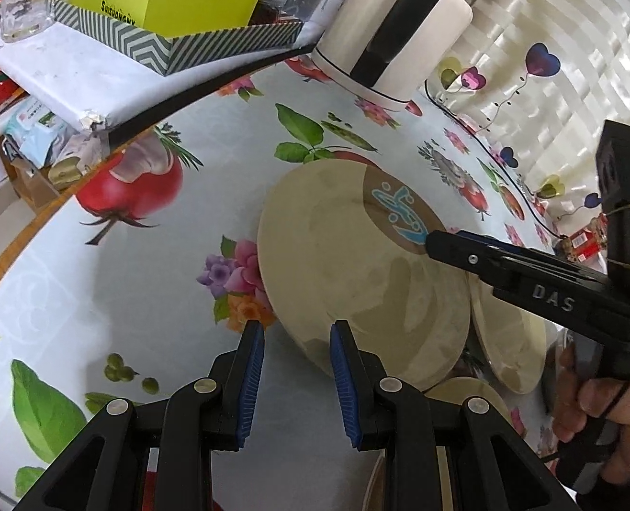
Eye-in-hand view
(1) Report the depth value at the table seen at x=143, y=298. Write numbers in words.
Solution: twelve centimetres
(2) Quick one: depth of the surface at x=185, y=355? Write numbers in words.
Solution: eleven centimetres
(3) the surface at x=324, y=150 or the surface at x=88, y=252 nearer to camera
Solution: the surface at x=88, y=252
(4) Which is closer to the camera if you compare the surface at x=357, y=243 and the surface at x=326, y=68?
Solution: the surface at x=357, y=243
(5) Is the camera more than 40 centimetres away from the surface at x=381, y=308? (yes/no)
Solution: no
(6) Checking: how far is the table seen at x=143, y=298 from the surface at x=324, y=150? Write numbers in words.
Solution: seventeen centimetres
